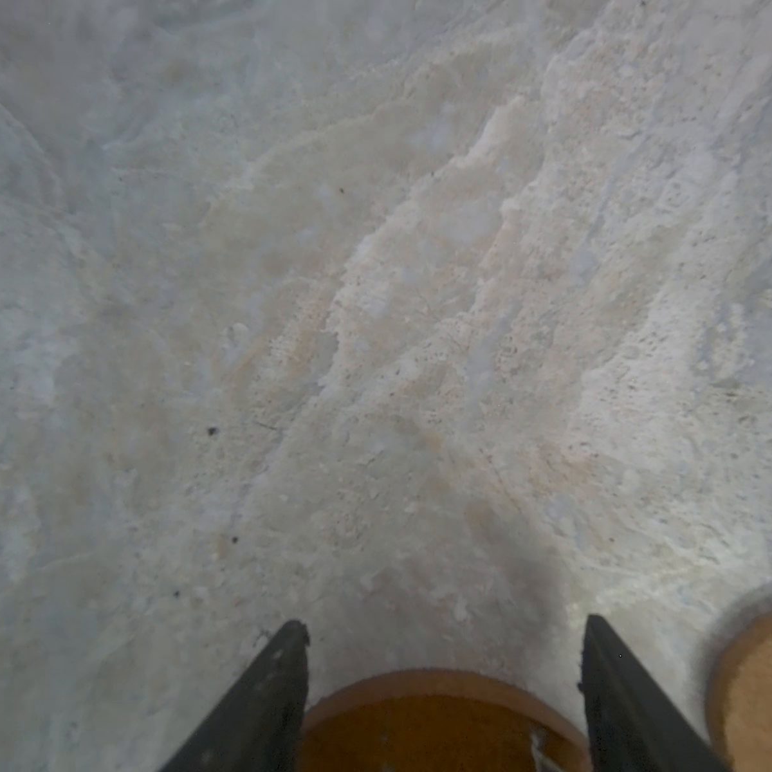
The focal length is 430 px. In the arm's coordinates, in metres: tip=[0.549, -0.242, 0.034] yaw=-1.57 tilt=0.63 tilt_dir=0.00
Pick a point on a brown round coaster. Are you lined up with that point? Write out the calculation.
Brown round coaster: at (431, 723)
Spot straight below the gripper: (438, 623)
Error right in the image ≈ -0.001 m
Error up in the image ≈ -0.015 m
Image right, in the arm's axes = (cos(yaw), sin(yaw)) = (cos(-1.57), sin(-1.57)) = (0.001, -1.000)
Image up, in the arm's axes = (-sin(yaw), cos(yaw)) = (1.000, 0.001)
Move = error right × image right + error up × image up = -0.001 × (0.001, -1.000) + (-0.015) × (1.000, 0.001) = (-0.015, 0.001) m
Target = tip + move = (0.549, -0.242) + (-0.015, 0.001) = (0.534, -0.241) m
Distance to move = √((-0.015)² + 0.001²) = 0.015 m
Lined up (within 0.02 m)? 0.015 < 0.02, so yes
